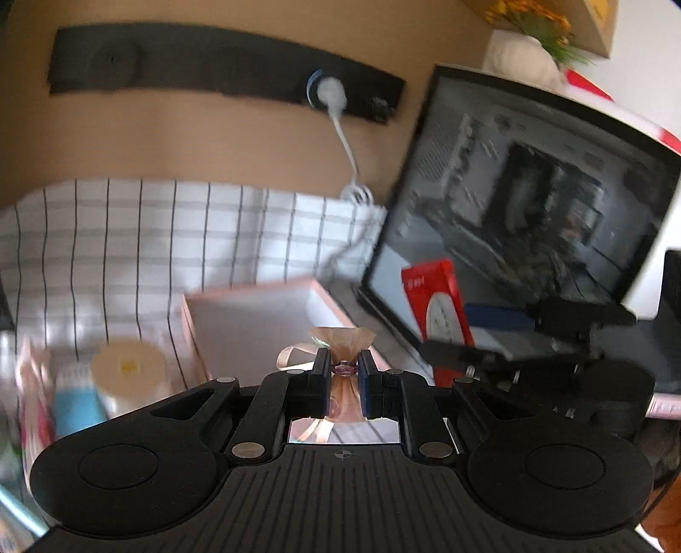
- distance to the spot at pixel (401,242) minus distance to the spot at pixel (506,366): 0.34 m
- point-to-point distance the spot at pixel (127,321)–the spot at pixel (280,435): 0.37 m
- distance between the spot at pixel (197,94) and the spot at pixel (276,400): 0.38 m
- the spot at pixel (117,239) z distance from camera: 0.34 m
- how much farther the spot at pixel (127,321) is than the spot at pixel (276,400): 0.26 m
